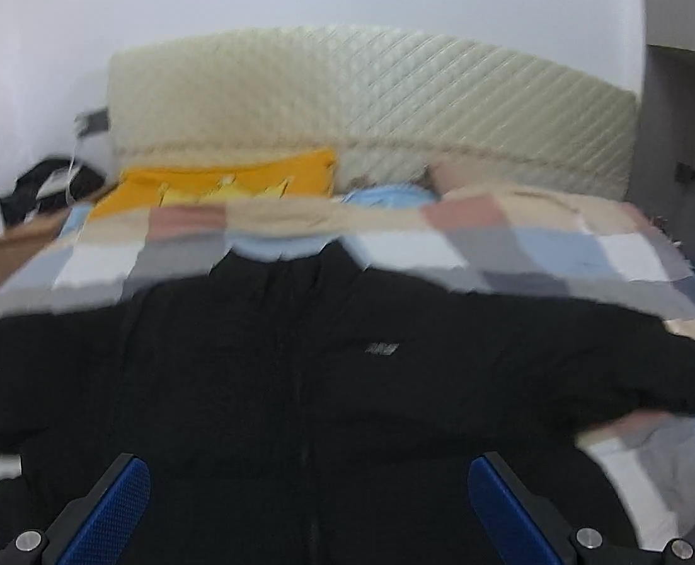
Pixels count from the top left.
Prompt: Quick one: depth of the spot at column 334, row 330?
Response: The spot at column 334, row 330 is at a depth of 44.9cm.

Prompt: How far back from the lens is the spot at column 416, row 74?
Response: Along the camera's viewing axis, the spot at column 416, row 74 is 98.9cm out.

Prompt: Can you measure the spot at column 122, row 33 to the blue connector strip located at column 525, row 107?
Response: This image doesn't seem to have a blue connector strip in it.

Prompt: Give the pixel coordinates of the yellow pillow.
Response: column 215, row 187

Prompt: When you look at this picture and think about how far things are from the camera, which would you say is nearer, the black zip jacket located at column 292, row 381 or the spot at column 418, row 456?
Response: Comparing the black zip jacket located at column 292, row 381 with the spot at column 418, row 456, the nearer to the camera is the spot at column 418, row 456.

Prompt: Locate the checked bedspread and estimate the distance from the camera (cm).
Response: column 505, row 257, 73.3cm

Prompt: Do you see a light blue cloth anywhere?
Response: yes

